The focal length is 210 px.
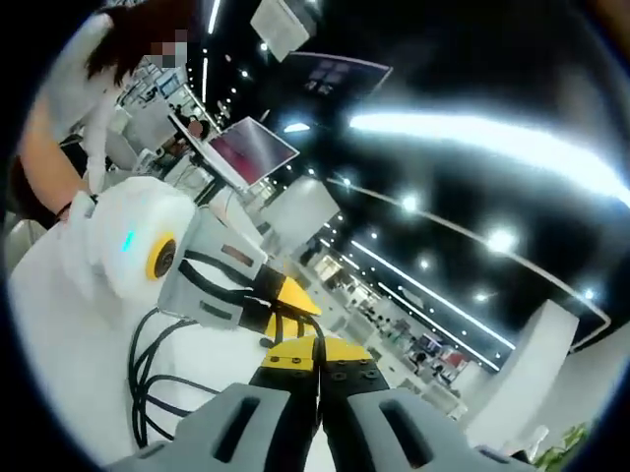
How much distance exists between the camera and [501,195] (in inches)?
71.00

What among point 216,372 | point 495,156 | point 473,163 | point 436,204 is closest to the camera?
point 216,372

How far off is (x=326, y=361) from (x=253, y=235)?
2151 mm

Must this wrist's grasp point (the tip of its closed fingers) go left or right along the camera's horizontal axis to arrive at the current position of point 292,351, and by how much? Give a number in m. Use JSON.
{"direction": "left", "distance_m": 0.027}

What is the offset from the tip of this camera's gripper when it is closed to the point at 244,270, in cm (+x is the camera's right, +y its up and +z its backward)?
(-7.5, 2.9, -2.1)

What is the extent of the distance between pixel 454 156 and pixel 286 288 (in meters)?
2.708

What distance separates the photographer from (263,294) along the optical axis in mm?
154

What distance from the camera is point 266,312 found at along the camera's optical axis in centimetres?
15.1

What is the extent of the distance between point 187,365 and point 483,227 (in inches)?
127.57

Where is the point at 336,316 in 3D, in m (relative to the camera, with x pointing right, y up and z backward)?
(0.110, -1.030, -2.552)

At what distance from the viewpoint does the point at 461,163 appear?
2069mm

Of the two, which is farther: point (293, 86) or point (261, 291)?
point (293, 86)

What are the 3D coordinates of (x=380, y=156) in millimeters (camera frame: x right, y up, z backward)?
(861, 1301, -3146)

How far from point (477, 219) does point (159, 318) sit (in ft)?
10.521

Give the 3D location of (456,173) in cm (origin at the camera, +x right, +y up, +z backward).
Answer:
(166.4, 81.7, -223.7)

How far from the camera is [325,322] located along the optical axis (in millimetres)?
2581

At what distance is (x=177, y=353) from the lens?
0.155m

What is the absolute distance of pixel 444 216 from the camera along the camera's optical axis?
291.3 centimetres

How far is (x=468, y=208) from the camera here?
242.5 centimetres

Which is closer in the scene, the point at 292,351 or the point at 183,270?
the point at 292,351

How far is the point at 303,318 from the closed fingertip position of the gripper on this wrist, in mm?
51

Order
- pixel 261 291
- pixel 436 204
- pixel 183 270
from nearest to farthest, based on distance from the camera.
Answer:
pixel 183 270 → pixel 261 291 → pixel 436 204

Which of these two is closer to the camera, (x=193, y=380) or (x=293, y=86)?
(x=193, y=380)

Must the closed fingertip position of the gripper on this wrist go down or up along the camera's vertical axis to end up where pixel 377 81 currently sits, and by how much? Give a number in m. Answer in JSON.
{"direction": "up", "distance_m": 0.597}

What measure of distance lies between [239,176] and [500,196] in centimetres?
266.6

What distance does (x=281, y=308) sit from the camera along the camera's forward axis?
159mm

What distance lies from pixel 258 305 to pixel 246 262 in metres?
0.035
